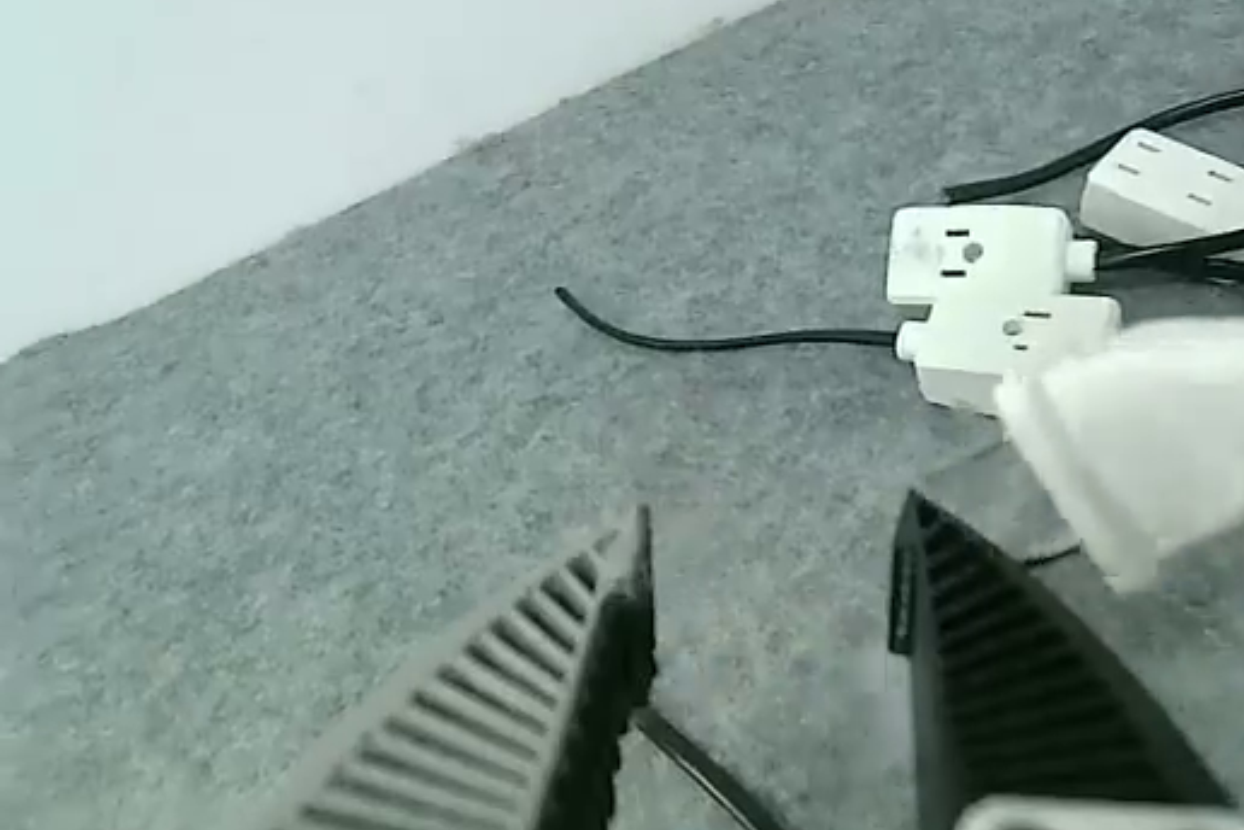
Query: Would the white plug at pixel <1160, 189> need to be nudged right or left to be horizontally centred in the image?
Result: left
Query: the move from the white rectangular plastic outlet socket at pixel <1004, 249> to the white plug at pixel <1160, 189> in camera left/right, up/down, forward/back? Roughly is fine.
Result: 0.04 meters right, 0.02 meters up, 0.00 meters forward
